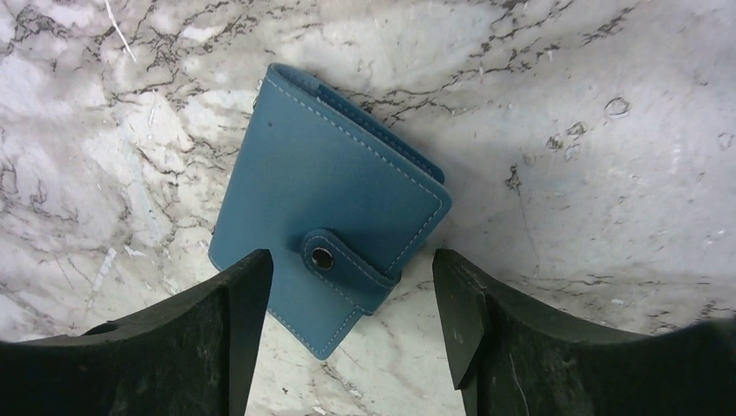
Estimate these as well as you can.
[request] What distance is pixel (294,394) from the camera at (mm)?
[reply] 236 mm.
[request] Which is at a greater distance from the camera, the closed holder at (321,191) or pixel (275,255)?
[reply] Pixel (275,255).
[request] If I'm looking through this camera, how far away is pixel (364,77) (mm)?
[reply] 133 mm.
